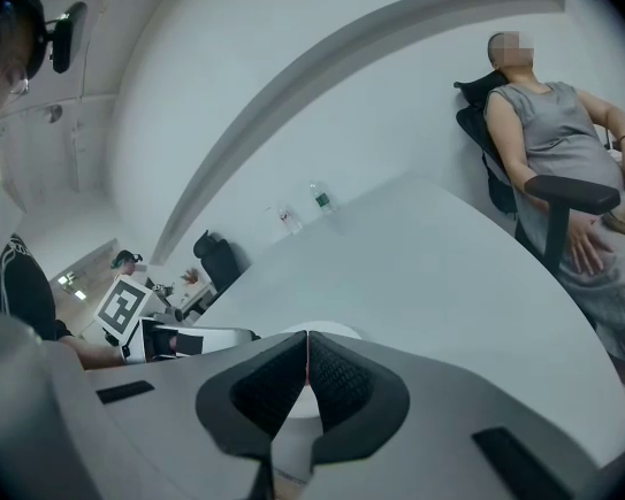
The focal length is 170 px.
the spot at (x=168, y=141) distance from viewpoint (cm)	91
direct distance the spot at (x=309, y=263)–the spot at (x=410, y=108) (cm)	85
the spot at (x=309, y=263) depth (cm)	48
